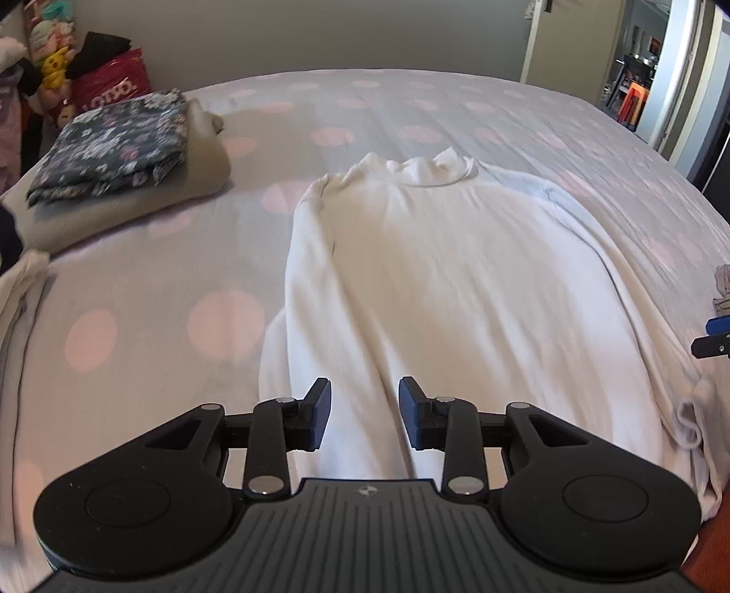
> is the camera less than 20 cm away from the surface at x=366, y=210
no
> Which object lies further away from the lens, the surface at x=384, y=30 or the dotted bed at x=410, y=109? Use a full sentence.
Depth comparison of the surface at x=384, y=30 and the dotted bed at x=410, y=109: the farther is the surface at x=384, y=30.
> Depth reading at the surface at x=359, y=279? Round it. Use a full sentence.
The surface at x=359, y=279 lies at roughly 31 cm from the camera.
